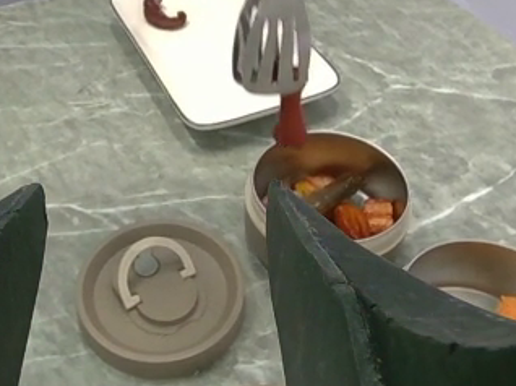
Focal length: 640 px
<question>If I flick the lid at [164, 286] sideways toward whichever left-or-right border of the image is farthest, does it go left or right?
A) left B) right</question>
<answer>B) right</answer>
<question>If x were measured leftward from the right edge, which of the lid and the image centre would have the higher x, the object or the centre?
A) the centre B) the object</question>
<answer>B) the object</answer>
